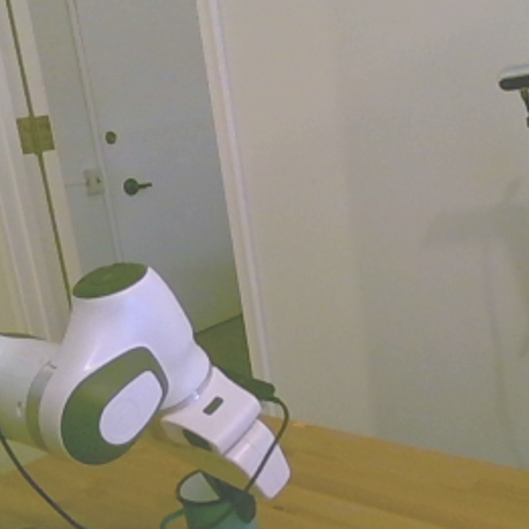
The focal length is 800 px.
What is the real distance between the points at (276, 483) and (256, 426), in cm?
6.1
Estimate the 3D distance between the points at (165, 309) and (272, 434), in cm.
16.2
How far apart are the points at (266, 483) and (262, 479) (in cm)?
0.8
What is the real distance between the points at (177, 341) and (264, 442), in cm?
12.9
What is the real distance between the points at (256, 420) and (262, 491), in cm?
6.9
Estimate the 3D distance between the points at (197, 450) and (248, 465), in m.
0.091
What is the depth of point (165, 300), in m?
0.712
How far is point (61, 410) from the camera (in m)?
0.648
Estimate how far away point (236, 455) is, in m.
0.742
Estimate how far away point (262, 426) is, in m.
0.761
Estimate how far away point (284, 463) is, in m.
0.777
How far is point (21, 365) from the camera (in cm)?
70.0
